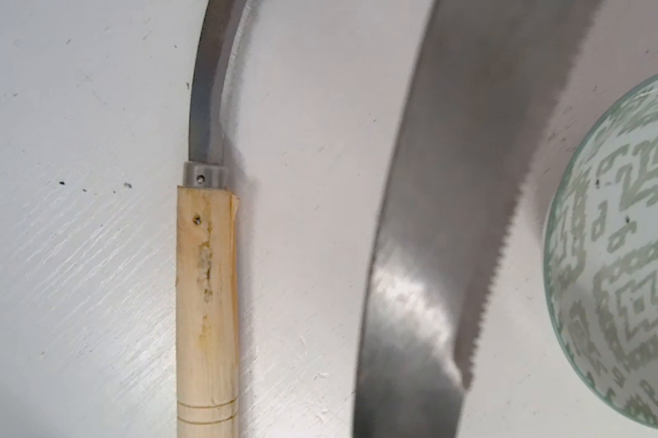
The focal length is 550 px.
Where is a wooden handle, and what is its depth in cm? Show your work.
Position in the image: (206, 208)
Opposite edges: (177, 359), (238, 359)
Span in the image = 238 - 177 = 61 px
Physical span: about 2.3 cm
Distance = focal length * physical span / span in the image = 550 * 2.3 / 61 = 20.7 cm
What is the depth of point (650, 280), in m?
0.23
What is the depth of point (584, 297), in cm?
22.5
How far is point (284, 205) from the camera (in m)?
0.23
